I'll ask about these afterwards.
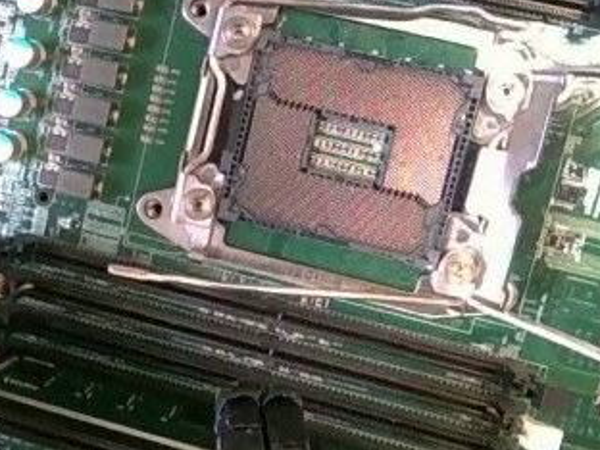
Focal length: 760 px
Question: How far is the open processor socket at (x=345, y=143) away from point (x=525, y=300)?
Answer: 6.2 centimeters

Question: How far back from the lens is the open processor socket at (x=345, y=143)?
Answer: 20.3 centimeters

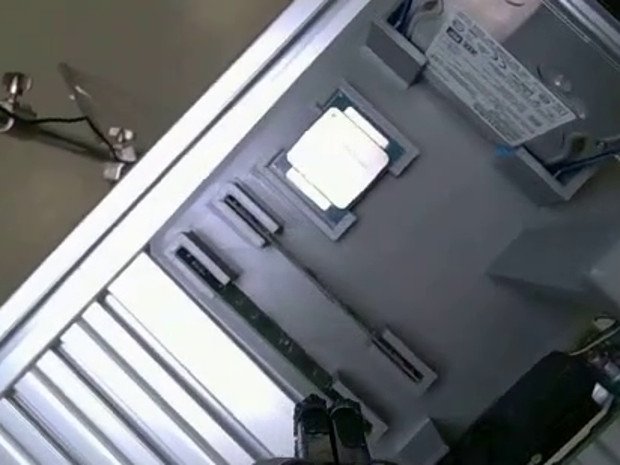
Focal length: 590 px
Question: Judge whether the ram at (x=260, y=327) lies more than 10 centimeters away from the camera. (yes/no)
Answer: yes

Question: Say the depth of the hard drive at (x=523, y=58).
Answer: 21.9 centimeters

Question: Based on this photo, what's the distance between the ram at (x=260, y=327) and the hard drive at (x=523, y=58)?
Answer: 16.9 centimeters

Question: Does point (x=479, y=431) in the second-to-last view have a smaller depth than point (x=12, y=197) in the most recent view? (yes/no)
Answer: yes

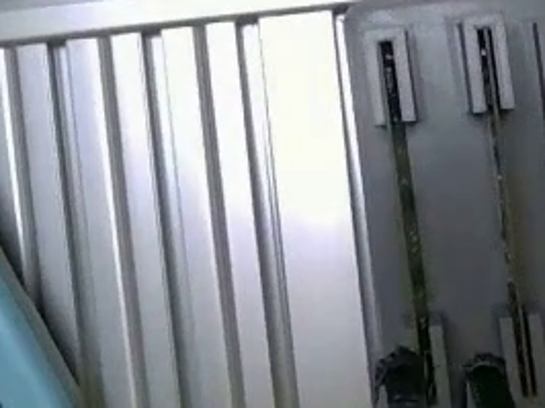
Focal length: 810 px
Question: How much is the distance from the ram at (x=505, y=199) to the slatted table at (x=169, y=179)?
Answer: 13.5 centimeters

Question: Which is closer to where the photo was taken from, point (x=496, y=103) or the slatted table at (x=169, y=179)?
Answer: point (x=496, y=103)

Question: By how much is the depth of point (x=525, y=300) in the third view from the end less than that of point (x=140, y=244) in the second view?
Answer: 12.2 centimeters

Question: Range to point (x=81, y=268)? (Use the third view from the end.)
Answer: 20.5 centimeters

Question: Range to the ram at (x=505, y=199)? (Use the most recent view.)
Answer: 30.0 centimeters

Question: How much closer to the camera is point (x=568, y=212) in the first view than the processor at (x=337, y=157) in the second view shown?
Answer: 10.3 centimeters

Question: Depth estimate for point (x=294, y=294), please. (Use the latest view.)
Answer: 32.7 centimeters

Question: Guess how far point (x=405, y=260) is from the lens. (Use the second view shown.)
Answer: 31.8 centimeters

